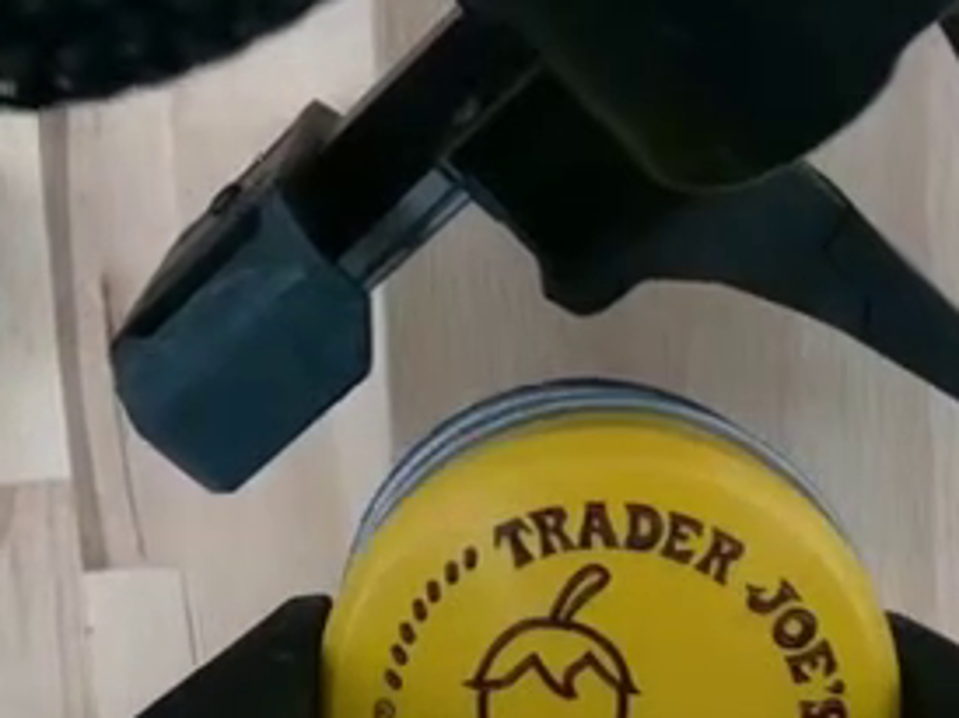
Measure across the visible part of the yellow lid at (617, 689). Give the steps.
True span ~ 4.6 cm
Opposite edges: (323, 689), (897, 689)
Span in the image = 897 - 323 = 574 px
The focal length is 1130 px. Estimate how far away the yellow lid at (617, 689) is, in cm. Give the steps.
Distance from the camera = focal length * true span / span in the image = 1130 * 4.6 / 574 = 9.1 cm
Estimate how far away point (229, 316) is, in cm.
12.2
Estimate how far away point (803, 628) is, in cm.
8.6
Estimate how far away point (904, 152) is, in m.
0.20
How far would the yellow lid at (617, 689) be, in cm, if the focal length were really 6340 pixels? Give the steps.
Distance from the camera = focal length * true span / span in the image = 6340 * 4.6 / 574 = 50.8 cm
